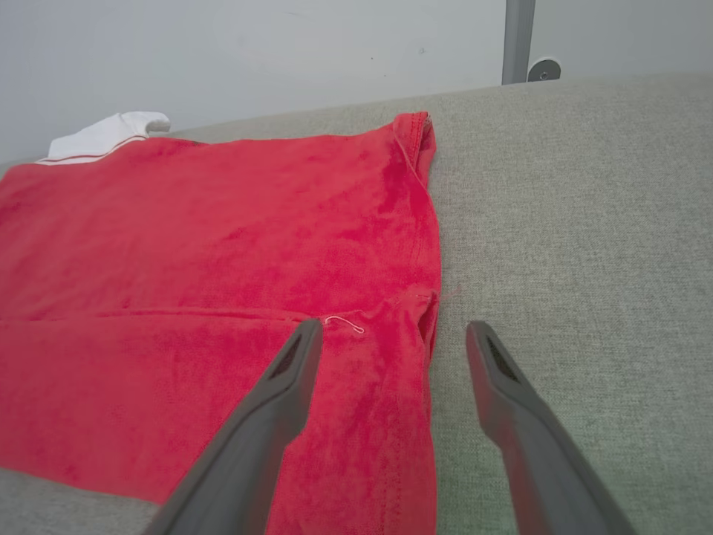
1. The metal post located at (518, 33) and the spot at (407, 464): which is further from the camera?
metal post located at (518, 33)
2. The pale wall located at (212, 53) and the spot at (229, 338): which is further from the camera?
pale wall located at (212, 53)
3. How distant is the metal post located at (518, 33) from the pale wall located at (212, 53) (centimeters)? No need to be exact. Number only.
40
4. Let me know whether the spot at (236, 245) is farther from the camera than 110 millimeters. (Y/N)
Y.
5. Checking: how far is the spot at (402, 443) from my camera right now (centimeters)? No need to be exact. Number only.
14
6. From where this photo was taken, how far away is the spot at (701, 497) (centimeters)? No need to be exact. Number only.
12
